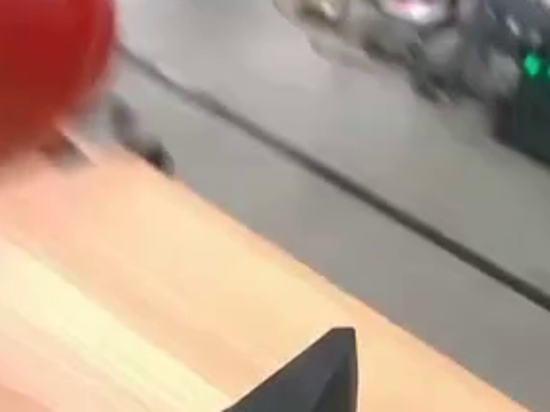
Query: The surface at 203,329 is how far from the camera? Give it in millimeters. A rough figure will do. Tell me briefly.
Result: Approximately 352 mm.
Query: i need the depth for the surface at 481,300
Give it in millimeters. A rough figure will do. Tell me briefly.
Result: 1993 mm, roughly.
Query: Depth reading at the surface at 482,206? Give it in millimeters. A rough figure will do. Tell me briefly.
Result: About 2418 mm.
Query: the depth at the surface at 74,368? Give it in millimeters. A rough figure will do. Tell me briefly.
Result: About 321 mm from the camera.
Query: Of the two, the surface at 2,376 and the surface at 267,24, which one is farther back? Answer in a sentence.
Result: The surface at 267,24 lies farther out.
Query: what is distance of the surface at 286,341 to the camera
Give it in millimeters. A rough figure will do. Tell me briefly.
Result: Close to 355 mm.
